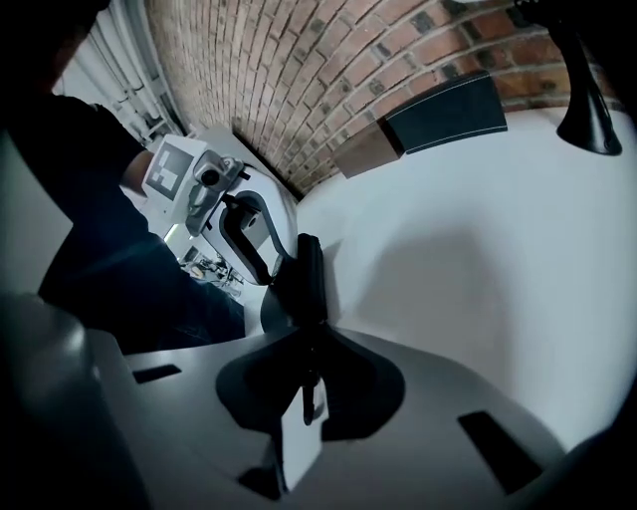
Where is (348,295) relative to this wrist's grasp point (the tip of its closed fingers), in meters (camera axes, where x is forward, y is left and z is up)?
(0.046, -0.040, 0.009)

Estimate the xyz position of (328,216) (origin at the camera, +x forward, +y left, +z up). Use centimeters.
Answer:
(34.9, -2.6, 8.8)

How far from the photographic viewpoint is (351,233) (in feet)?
0.748

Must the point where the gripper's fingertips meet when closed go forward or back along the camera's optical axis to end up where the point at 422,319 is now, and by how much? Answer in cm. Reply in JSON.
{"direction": "back", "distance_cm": 1.9}

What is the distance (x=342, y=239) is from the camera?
23.7 cm

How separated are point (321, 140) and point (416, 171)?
0.494 m

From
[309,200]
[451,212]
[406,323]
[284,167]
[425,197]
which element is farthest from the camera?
[284,167]

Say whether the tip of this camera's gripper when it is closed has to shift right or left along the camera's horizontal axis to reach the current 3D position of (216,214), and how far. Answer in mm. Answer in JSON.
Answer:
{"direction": "left", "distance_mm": 105}

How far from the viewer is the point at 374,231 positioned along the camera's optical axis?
0.191m

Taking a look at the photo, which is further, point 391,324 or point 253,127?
point 253,127

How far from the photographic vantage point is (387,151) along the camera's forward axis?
0.286 meters

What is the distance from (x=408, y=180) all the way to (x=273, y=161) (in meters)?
0.997

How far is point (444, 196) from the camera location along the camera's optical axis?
0.136 metres

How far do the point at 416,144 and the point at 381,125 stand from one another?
8.4cm

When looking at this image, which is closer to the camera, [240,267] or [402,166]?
[240,267]

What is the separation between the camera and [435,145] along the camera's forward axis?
0.684 feet

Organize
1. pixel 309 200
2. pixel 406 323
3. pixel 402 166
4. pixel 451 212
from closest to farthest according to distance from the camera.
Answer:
pixel 406 323, pixel 451 212, pixel 402 166, pixel 309 200

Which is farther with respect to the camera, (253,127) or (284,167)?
(284,167)

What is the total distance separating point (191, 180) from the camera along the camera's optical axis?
0.381 feet

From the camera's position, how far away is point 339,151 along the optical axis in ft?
1.238

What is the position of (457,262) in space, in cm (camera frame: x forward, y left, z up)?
(9.1, -10.8, -0.7)

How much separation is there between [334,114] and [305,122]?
0.524 ft

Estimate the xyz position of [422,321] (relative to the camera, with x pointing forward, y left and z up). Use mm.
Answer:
(87, -73, -47)

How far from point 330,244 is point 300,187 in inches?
35.63

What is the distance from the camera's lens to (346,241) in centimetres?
22.3

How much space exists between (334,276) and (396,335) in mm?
106

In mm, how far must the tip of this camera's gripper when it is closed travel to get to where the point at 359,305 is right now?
55
